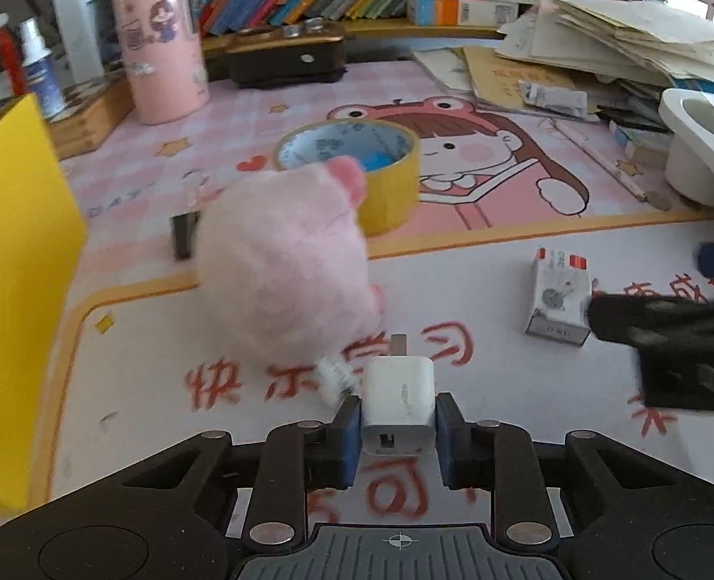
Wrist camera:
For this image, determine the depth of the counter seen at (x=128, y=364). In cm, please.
That's 20.0 cm.

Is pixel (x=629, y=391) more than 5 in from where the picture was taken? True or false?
True.

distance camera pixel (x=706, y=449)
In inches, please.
The depth is 5.7 in.

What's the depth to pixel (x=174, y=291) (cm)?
Somewhere near 23.4 cm.

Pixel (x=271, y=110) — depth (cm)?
Maybe 39.6 cm.

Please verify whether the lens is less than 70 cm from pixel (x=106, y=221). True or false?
True.

